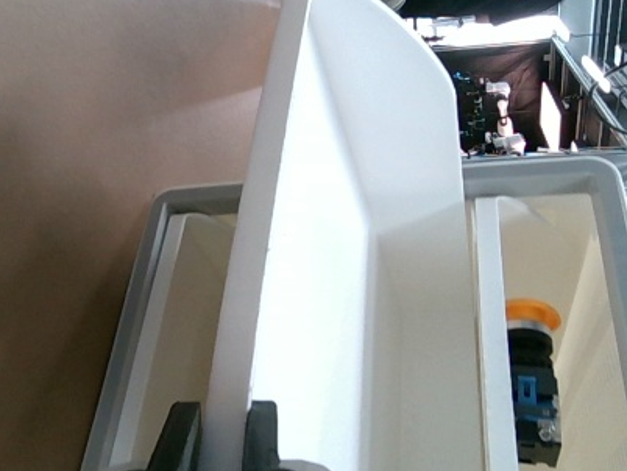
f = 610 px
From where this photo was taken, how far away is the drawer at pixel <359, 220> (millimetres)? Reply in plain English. Measured from the camera, the drawer at pixel <359, 220> is 352 millimetres away.
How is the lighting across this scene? It is uneven, with the inside of the white container very bright and the brown area on the left in shadow.
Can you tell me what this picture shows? Two dark gripper fingers are at the edge of a white open container, which sits among other pale bins with grey rims, one of them holding a black component with an orange top.
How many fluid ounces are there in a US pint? There are 16 US fluid ounces in a US pint.
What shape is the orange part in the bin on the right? It is round, like a mushroom-shaped cap.
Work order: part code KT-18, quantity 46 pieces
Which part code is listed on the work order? The part code is KT-18.
